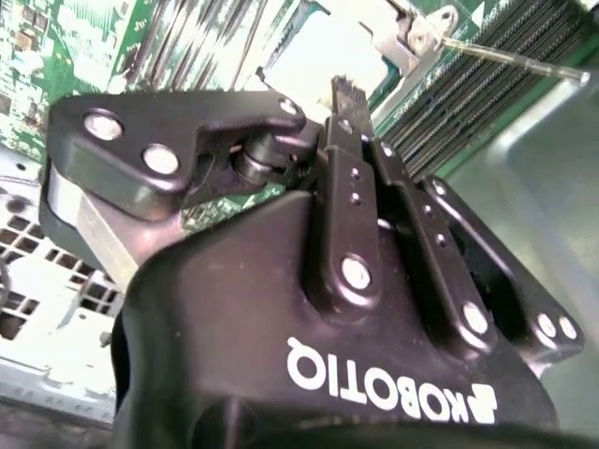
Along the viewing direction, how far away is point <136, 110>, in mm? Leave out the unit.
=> 76
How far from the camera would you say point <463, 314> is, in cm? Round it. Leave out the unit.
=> 7
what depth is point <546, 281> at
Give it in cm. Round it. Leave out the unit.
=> 14
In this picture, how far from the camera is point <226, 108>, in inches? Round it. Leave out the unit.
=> 4
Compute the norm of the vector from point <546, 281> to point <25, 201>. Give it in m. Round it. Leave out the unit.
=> 0.31
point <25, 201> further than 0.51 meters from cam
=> no
